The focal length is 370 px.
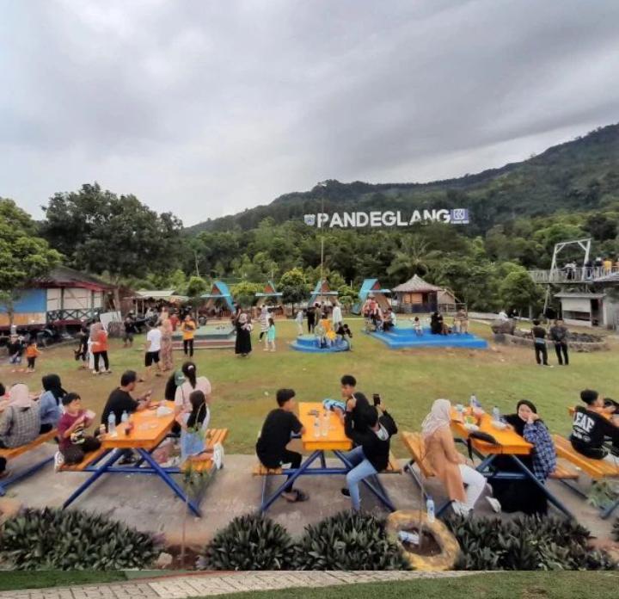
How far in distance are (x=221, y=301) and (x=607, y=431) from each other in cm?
2829

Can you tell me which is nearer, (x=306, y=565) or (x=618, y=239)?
(x=306, y=565)

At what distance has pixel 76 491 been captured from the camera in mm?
3707

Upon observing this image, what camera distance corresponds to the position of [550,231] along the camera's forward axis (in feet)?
139

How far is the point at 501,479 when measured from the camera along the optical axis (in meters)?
3.73

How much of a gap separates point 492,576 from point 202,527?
2385 millimetres

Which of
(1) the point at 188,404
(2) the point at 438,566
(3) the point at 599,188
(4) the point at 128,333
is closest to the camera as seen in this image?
(2) the point at 438,566

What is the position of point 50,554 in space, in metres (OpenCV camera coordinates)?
(-2.09, 2.05, 3.01)

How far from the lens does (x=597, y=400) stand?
4.47 m

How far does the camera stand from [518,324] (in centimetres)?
2147

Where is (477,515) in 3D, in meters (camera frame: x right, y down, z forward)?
(1.60, 2.06, 3.56)

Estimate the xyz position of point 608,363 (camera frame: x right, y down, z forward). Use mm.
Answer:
(8436, 1809, 10555)

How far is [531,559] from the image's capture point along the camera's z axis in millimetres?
2936

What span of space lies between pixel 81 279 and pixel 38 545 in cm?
2016

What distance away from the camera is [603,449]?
3.86 meters

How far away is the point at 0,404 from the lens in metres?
4.88

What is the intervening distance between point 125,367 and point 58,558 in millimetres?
8147

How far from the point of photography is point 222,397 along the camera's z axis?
7371 mm

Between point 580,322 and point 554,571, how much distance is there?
2525 cm

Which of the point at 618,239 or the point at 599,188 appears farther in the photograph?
the point at 599,188

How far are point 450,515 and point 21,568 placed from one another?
3545 mm

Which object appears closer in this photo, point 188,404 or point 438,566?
point 438,566

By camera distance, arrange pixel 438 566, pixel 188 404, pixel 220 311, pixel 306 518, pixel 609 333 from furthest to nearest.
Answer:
pixel 220 311 → pixel 609 333 → pixel 188 404 → pixel 306 518 → pixel 438 566
